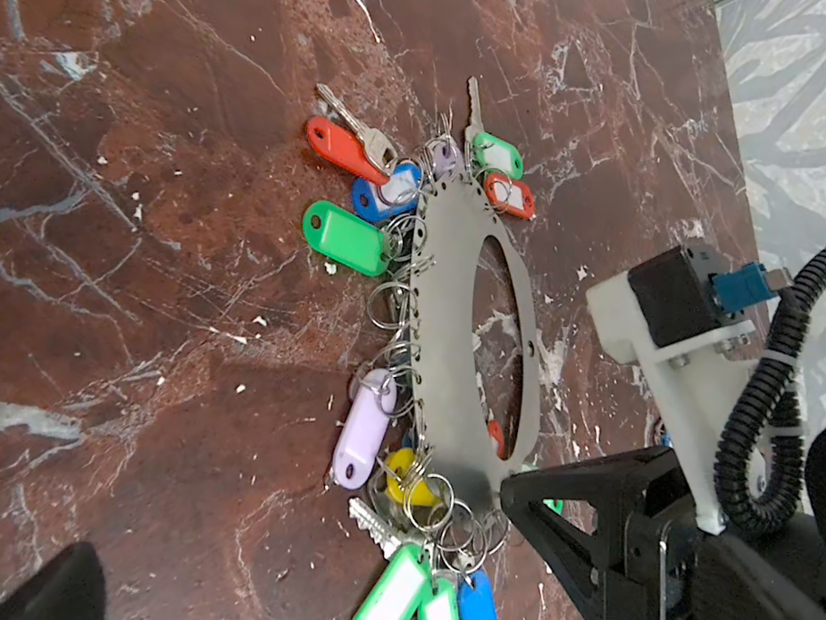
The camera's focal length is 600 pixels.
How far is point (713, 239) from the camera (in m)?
0.609
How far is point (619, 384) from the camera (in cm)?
42.8
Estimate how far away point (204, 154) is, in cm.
23.9
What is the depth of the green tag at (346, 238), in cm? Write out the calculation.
Physical span ≈ 4.4 cm
Edges: (304, 216), (385, 259)
Apparent span = √((385 - 304)² + (259 - 216)²) = 92 px
Depth = focal length × physical span / apparent span = 600 × 4.4 / 92 = 28.7 cm
